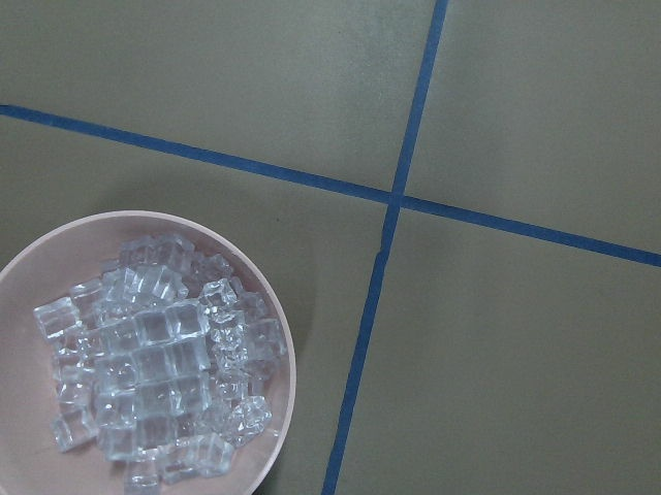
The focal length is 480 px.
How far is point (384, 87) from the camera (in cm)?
39.6
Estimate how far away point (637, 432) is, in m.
0.380
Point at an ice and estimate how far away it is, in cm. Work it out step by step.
Pixel: (74, 428)
Opposite edges: (55, 436), (93, 419)
Size in pixels = √((93 − 55)² + (436 − 419)²) = 42 px
True size ≈ 2.8 cm
Depth = focal length × true size ÷ size in pixels = 480 × 2.8 ÷ 42 = 32.0 cm
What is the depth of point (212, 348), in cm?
32.8
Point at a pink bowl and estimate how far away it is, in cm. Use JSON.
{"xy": [63, 258], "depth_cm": 31.6}
